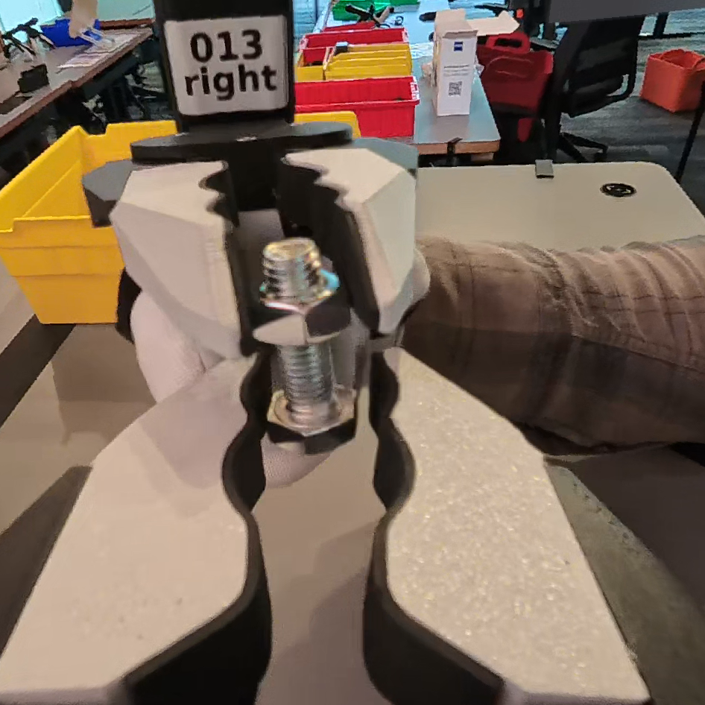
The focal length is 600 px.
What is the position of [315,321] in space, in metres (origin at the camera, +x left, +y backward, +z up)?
(0.007, -0.098, 0.005)

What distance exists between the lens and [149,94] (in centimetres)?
458.6

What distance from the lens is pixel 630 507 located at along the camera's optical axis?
33.7cm

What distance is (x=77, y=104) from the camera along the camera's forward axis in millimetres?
3222

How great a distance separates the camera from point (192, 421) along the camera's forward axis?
10.0 cm

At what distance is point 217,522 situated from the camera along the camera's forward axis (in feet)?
0.26

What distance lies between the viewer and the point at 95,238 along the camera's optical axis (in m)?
0.45

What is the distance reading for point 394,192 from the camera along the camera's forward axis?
0.422 feet

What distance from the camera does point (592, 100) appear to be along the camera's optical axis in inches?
121.52

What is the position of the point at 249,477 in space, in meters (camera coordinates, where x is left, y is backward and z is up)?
(0.018, -0.102, -0.022)

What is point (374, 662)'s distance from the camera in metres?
0.07

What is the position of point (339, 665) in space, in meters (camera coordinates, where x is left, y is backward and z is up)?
(0.007, -0.271, -0.149)
